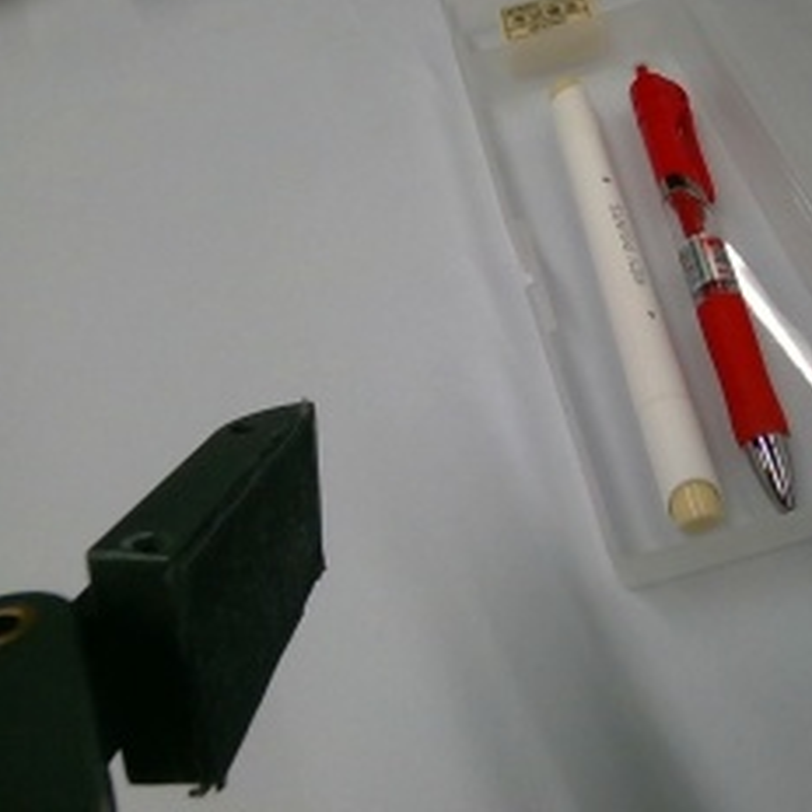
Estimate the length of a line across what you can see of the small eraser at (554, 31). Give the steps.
True size ≈ 3.0 cm
Edge pixels: (507, 43), (599, 20)
Size in pixels = √((599 - 507)² + (43 - 20)²) = 95 px
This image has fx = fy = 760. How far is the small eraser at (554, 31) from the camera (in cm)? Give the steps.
Depth = focal length · true size / size in pixels = 760 · 3.0 / 95 = 24.0 cm
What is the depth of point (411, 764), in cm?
15.4
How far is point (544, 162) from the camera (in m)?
0.23
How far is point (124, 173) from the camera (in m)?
0.27
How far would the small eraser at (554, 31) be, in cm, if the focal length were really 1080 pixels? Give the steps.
Depth = focal length · true size / size in pixels = 1080 · 3.0 / 95 = 34.1 cm
